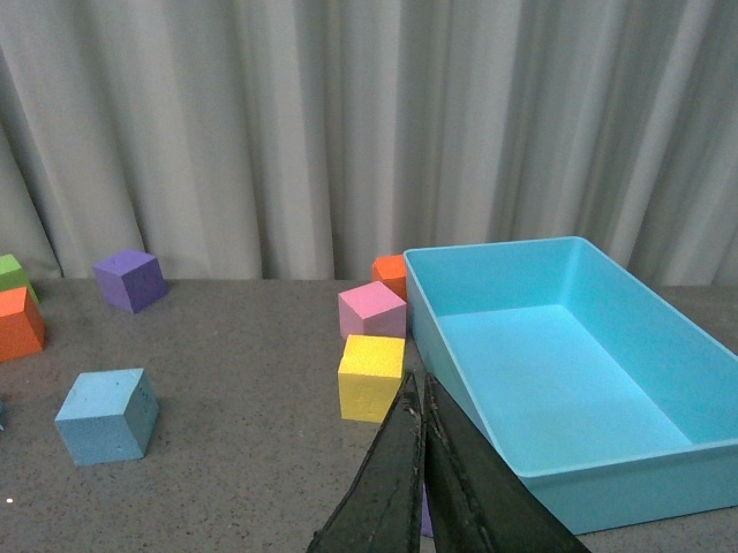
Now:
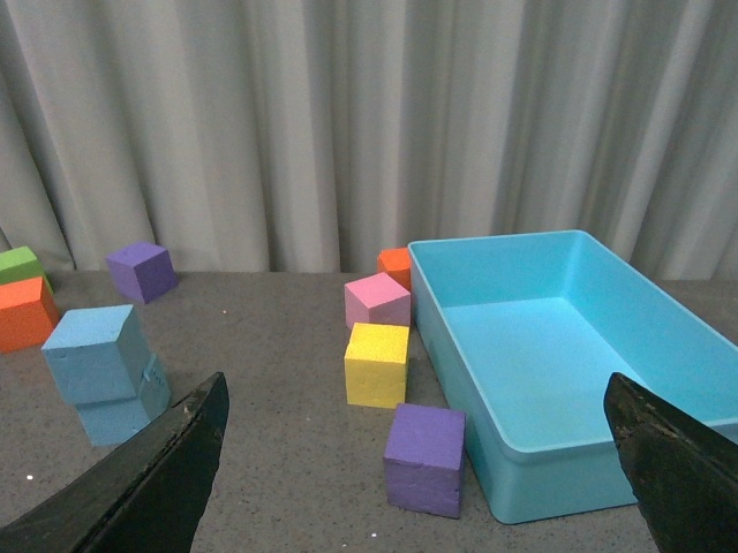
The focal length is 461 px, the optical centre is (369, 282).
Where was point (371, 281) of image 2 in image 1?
[366, 290]
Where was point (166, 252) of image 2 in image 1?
[155, 260]
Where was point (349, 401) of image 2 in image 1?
[344, 416]
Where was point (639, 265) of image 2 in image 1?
[637, 271]
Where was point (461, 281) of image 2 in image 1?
[458, 289]
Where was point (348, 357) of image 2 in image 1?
[342, 372]
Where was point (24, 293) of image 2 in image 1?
[6, 304]
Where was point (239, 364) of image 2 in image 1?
[230, 377]
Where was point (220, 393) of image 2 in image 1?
on the gripper
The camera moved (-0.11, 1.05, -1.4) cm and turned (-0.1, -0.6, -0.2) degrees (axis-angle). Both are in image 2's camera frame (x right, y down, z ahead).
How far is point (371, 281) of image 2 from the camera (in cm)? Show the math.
In image 1: (366, 290)
Lens distortion: small
With the camera's turn undone = (366, 290) rotated by (0.1, 0.6, 0.2) degrees = (371, 289)
Shift in y = 289 - 281 = 8 px, too small to triangulate
Estimated depth ≈ 57.4 cm
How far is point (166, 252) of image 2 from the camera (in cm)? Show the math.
In image 1: (155, 260)
Lens distortion: small
With the camera's turn undone = (155, 260) rotated by (0.1, 0.6, 0.2) degrees = (161, 259)
Shift in y = 259 - 252 = 7 px, too small to triangulate
Estimated depth ≈ 66.7 cm
